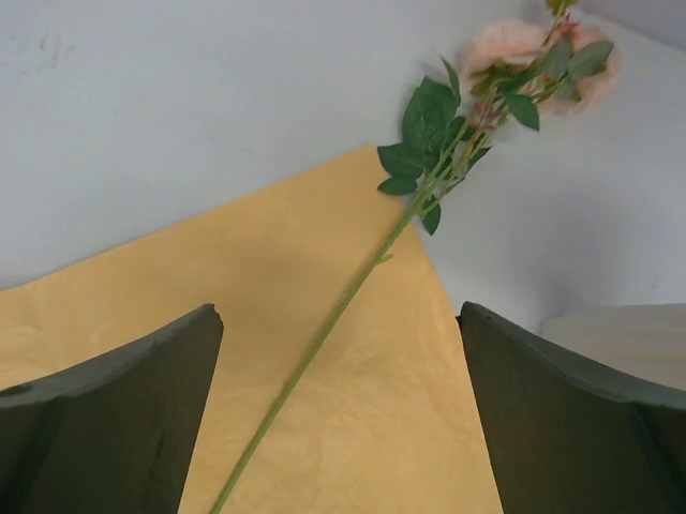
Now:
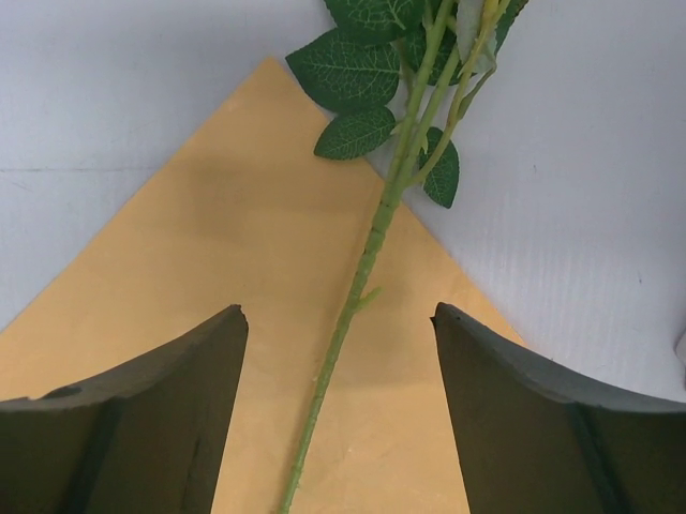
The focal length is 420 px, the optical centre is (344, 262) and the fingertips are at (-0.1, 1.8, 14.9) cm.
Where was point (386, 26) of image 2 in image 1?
[424, 148]
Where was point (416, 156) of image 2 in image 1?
[423, 201]
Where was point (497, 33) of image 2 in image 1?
[469, 164]
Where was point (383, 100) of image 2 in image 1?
[414, 177]
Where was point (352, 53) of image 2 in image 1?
[406, 154]
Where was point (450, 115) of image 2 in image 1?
[441, 191]
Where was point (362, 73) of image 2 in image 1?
[408, 164]
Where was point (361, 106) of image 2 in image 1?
[404, 176]
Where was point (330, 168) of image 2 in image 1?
[382, 197]
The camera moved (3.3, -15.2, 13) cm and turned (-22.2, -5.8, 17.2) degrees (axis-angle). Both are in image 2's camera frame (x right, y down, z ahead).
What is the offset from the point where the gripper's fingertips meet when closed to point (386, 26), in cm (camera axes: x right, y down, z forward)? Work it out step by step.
Same point in image 1: (424, 148)
Lens distortion: small
Without the rotation = (424, 148) rotated by (22.2, 5.8, -17.2) degrees = (417, -96)
Shift in y = -96 − 26 = -122 px
Pixels from centre = -96 − 262 = -358 px
Depth = (focal length × move down − pixels from centre × move ahead) / shift = (420 × (-15.2) − (-358) × 13) / (-122) = (-6384 − (-4654)) / (-122) = -1730 / (-122) = 14.2 cm
Right of the camera = (x − centre x) × depth / focal length = (386 − 344) × 14.2 / 420 = 1.4 cm
Down from the camera = (y − centre y) × depth / focal length = (26 − 262) × 14.2 / 420 = -8.0 cm
From the fingertips = (right, down, depth) − fingertips = (1.4, -8.0, 14.2) − (-0.1, 1.8, 14.9) = (1.5, -9.8, -0.7) cm
Would the fingertips close on that exact spot? no
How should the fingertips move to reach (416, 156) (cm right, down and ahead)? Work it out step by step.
Same point in image 1: (423, 201)
Lens distortion: small
Without the rotation = (423, 201) rotated by (22.2, 5.8, -17.2) degrees = (431, -20)
Shift in y = -20 − 156 = -176 px
Pixels from centre = -20 − 262 = -282 px
Depth = (focal length × move down − pixels from centre × move ahead) / shift = (420 × (-15.2) − (-282) × 13) / (-176) = (-6384 − (-3666)) / (-176) = -2718 / (-176) = 15.4 cm
Right of the camera = (x − centre x) × depth / focal length = (416 − 344) × 15.4 / 420 = 2.6 cm
Down from the camera = (y − centre y) × depth / focal length = (156 − 262) × 15.4 / 420 = -3.9 cm
From the fingertips = (right, down, depth) − fingertips = (2.6, -3.9, 15.4) − (-0.1, 1.8, 14.9) = (2.7, -5.7, 0.5) cm
Would the fingertips close on that exact spot? no
